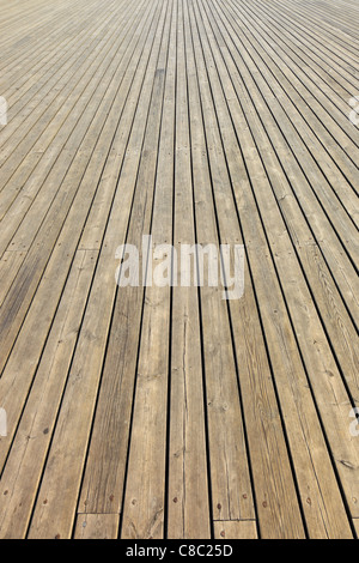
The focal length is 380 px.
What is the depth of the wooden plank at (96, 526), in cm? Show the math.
Opposite edges: (75, 526), (118, 526)
Real size ≈ 13.0 cm
Apparent size = 118 − 75 = 43 px
Depth = focal length × real size / apparent size = 380 × 13.0 / 43 = 114.9 cm
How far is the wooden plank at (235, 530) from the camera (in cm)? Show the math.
Opposite edges: (213, 530), (257, 529)
Real size ≈ 13.0 cm
Apparent size = √((257 − 213)² + (530 − 529)²) = 44 px
Depth = focal length × real size / apparent size = 380 × 13.0 / 44 = 112.3 cm
